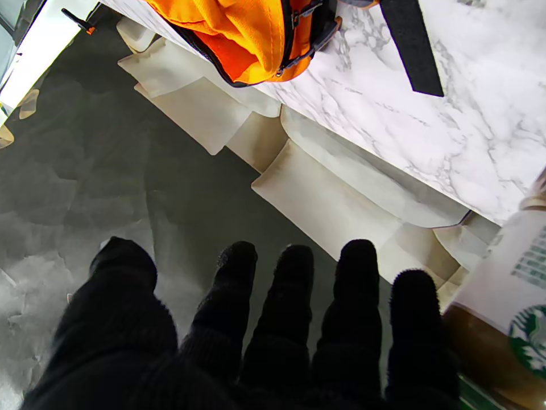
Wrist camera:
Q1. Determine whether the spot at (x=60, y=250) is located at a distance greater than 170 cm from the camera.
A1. no

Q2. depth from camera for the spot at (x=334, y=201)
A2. It's roughly 66.9 cm from the lens.

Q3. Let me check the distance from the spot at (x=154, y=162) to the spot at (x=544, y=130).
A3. I get 73.9 cm.

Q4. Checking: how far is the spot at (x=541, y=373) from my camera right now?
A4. Approximately 9.1 cm.

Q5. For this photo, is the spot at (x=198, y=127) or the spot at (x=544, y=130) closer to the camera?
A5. Should be the spot at (x=544, y=130).

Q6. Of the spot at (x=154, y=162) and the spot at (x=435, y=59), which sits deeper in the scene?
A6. Farther: the spot at (x=154, y=162)

